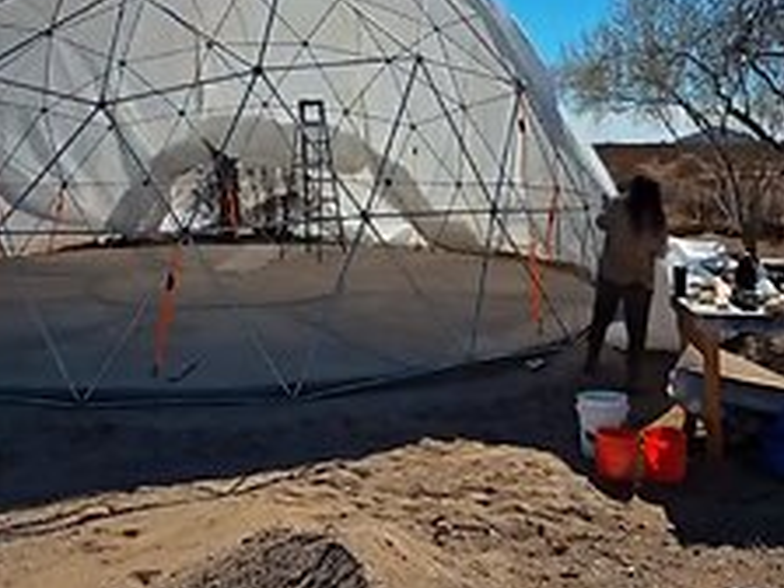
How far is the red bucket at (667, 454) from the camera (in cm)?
619.1
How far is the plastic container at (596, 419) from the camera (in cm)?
657.0
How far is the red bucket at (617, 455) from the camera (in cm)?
620.3
